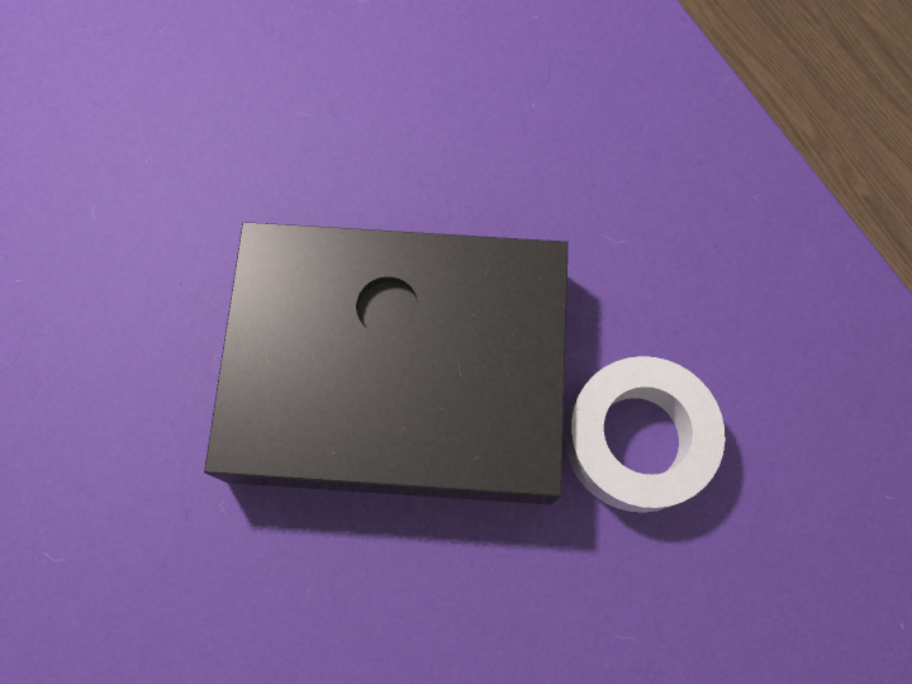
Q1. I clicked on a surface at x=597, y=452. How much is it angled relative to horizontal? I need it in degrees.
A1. about 0°

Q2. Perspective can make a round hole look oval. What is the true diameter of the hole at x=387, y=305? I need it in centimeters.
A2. about 2.3 centimetres

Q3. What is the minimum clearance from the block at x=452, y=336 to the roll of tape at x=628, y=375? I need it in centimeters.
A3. about 0.4 centimetres

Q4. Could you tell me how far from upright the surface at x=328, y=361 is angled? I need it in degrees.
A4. about 90°

